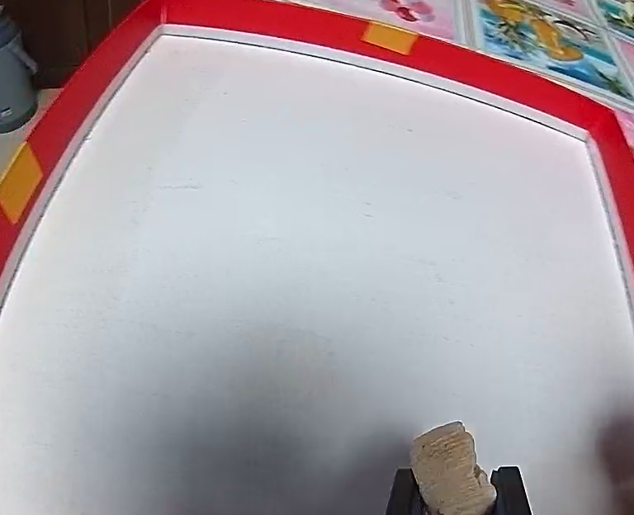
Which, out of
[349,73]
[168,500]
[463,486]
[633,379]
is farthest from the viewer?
[349,73]

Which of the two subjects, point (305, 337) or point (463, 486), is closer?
point (463, 486)

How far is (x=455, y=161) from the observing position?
0.23 m

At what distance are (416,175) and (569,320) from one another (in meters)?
0.09

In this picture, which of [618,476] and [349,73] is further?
[349,73]

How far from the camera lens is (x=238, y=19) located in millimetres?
252

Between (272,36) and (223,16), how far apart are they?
0.03 metres

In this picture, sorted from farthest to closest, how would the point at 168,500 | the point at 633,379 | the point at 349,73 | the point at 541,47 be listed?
the point at 541,47, the point at 349,73, the point at 633,379, the point at 168,500

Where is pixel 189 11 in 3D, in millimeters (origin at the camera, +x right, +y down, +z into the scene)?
(-76, -133, 249)

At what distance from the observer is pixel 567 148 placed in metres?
0.26

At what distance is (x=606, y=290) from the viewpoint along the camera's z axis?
0.662 feet

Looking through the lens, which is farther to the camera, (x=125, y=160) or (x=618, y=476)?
(x=125, y=160)

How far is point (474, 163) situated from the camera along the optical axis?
233 mm

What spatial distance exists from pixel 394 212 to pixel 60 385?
142 mm

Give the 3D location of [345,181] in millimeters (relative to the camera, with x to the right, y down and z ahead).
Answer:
(11, -31, 212)

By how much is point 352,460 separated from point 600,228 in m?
0.17

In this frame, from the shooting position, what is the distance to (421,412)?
6.25 inches

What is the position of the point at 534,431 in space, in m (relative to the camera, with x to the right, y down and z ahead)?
(0.075, 0.061, 0.159)

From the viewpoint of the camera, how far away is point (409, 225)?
0.20m

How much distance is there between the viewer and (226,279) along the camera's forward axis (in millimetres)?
179

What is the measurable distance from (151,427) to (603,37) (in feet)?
1.54

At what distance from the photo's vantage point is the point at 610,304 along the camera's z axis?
0.647 feet

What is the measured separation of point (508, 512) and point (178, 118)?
0.21 meters
